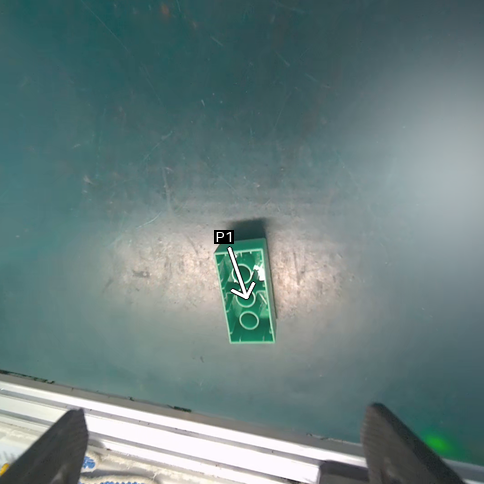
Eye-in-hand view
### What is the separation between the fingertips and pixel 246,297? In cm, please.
11.0

